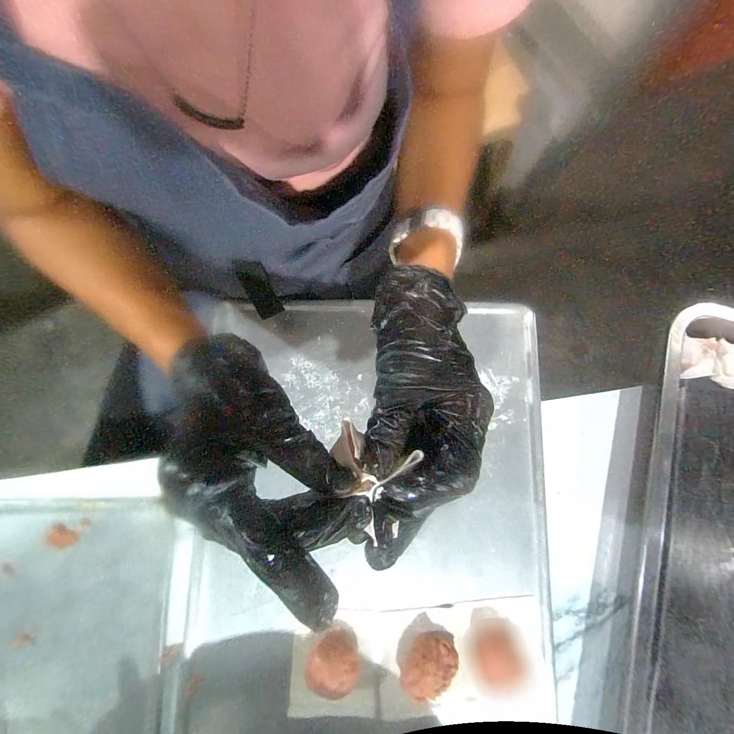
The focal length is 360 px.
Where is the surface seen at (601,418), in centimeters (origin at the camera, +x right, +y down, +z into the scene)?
(23.9, 5.3, 36.3)

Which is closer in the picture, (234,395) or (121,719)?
(234,395)

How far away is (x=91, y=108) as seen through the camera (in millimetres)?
172

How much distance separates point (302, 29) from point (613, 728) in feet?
1.784

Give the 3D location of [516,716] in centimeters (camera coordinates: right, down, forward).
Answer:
(13.1, 30.5, 31.1)

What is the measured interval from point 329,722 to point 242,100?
466 mm

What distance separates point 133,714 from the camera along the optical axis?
12.03 inches

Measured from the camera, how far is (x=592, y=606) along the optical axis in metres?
0.328

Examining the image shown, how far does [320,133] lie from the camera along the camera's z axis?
0.205 meters

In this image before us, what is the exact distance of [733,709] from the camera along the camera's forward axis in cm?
31.0

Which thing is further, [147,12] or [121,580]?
[121,580]

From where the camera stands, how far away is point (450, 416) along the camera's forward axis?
182 millimetres

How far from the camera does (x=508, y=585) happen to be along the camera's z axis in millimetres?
328

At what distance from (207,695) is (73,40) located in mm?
455

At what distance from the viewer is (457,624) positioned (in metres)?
0.323

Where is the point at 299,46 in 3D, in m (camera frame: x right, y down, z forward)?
(-0.031, -0.149, 0.165)

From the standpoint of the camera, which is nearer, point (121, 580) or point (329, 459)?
point (329, 459)

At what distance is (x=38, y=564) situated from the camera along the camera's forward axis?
32.4 cm

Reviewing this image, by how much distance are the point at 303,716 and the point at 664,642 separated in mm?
328

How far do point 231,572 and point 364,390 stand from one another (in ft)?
0.681

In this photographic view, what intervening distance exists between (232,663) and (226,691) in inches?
0.82
